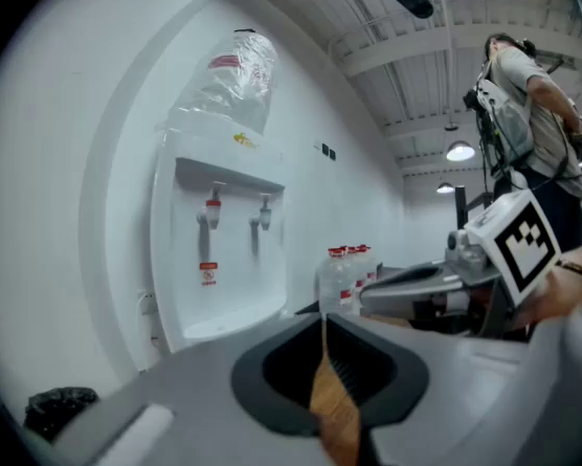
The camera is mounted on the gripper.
what depth is the surface at column 381, row 120 at
Use a full sentence.
Answer: The photo places the surface at column 381, row 120 at a depth of 2.44 m.
Give the depth of the surface at column 378, row 150 relative to the camera. Use a full sentence.
Answer: The distance between the lens and the surface at column 378, row 150 is 2.42 m.
What depth would a depth sensor at the camera report for the surface at column 351, row 234? Use a full sentence.
Answer: The distance between the camera and the surface at column 351, row 234 comes out to 1.50 m.
Let me know the depth of the surface at column 203, row 315. Use a full sentence.
Answer: The surface at column 203, row 315 is at a depth of 0.26 m.
Check the photo: how much farther is the surface at column 362, row 241 than the surface at column 334, row 181? Use a full sentence.
Answer: Depth-wise, the surface at column 362, row 241 exceeds the surface at column 334, row 181 by 0.35 m.
